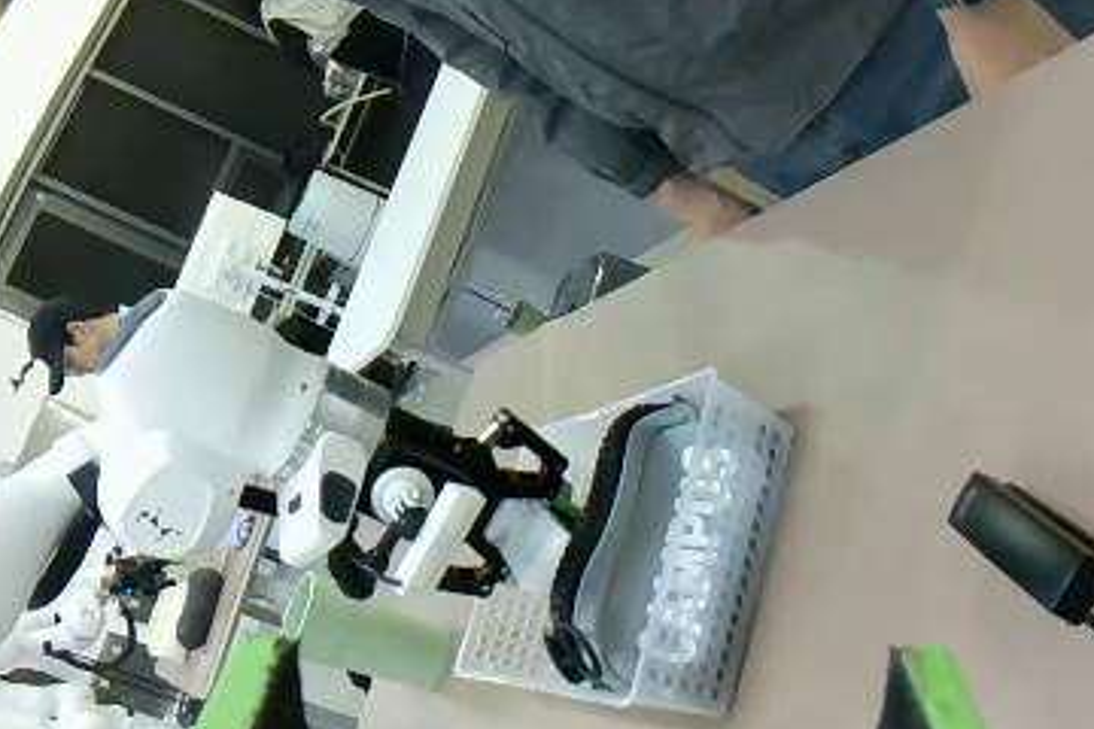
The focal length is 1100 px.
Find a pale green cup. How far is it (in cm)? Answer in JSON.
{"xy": [344, 636], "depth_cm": 99.5}
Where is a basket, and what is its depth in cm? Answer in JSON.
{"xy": [694, 578], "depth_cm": 65.1}
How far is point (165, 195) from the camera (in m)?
5.261
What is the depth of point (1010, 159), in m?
0.595
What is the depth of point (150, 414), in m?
0.641
